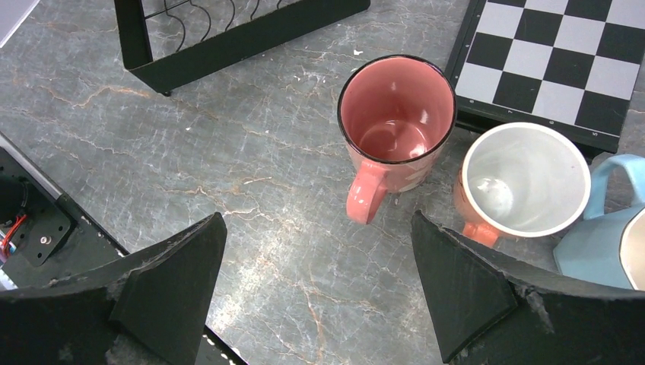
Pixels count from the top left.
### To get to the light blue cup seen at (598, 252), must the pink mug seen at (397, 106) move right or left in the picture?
right

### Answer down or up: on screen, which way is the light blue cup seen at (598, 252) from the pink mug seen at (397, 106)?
down

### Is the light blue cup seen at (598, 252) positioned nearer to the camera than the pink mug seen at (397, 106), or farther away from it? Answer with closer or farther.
closer

